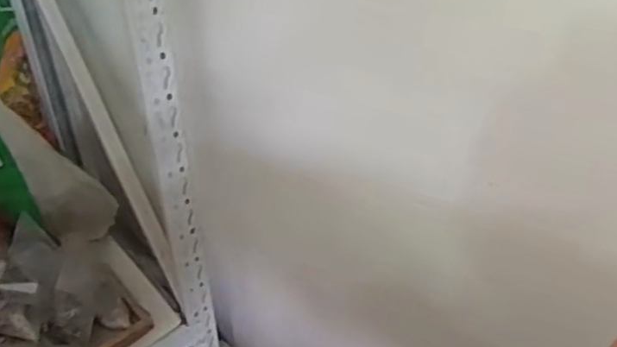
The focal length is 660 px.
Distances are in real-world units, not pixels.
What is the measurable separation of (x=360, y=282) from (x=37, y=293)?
0.500m

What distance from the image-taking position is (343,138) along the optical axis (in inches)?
30.42

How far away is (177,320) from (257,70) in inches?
19.94

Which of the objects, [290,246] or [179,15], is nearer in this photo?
[179,15]

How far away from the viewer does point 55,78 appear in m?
1.231

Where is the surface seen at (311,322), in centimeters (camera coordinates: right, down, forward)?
(0.1, 23.9, 109.5)

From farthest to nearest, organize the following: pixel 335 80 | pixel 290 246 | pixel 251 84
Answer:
1. pixel 290 246
2. pixel 251 84
3. pixel 335 80

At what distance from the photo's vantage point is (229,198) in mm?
954

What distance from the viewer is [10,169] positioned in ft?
3.231

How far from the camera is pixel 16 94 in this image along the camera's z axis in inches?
45.14

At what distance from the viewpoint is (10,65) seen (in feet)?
3.701

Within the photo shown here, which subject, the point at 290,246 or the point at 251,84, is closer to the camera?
the point at 251,84

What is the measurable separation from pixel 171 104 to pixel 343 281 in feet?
1.187

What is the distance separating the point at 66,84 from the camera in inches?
49.42

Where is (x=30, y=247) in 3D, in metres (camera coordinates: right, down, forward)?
(-0.427, 0.111, 1.015)

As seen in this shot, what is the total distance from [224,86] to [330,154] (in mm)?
157

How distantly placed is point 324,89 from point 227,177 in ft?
0.822

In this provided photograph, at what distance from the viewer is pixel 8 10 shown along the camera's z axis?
1104mm

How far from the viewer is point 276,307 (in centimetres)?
111.5

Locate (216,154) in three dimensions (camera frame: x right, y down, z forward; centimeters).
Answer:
(-12.7, -2.6, 89.5)

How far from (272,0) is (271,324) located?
62.4 cm

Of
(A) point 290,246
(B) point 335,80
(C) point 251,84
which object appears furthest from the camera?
(A) point 290,246
